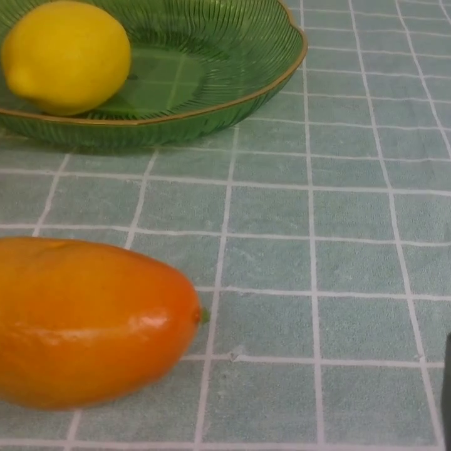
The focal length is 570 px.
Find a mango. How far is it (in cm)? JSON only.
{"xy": [38, 320], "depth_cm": 19.0}
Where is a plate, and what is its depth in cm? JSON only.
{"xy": [245, 69], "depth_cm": 42.2}
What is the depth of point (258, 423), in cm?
22.6
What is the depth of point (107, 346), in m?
0.193
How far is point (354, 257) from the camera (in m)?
0.299
